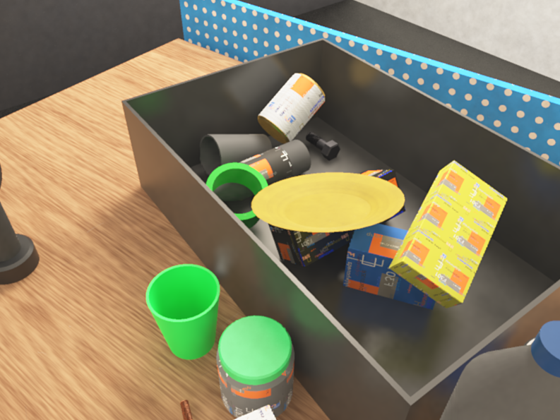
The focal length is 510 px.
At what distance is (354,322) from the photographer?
0.680 metres

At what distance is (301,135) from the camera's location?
101.0 centimetres

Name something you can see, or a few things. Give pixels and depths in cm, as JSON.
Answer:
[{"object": "jar", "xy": [255, 366], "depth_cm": 52.6}, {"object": "cup", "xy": [186, 302], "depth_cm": 66.0}, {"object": "can", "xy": [292, 108], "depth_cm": 88.1}, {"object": "bolt", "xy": [325, 147], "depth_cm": 93.4}]

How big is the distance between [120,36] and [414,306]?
2.501m

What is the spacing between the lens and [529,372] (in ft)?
1.036

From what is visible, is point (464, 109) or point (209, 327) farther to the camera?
point (464, 109)

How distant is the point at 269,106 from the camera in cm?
89.2

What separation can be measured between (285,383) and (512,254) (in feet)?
1.419

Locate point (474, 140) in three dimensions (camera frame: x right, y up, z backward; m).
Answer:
(0.288, 0.104, -0.753)

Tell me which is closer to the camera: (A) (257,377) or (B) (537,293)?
(A) (257,377)

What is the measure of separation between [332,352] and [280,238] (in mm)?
254

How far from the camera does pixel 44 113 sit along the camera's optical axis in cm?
106.8

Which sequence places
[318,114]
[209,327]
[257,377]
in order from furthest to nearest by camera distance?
[318,114]
[209,327]
[257,377]

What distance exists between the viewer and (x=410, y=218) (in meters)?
0.832

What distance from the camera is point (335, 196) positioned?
0.720m

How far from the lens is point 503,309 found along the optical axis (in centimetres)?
69.8

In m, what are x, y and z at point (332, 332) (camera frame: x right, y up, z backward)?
(0.051, -0.118, -0.487)

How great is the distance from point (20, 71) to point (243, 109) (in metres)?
2.023
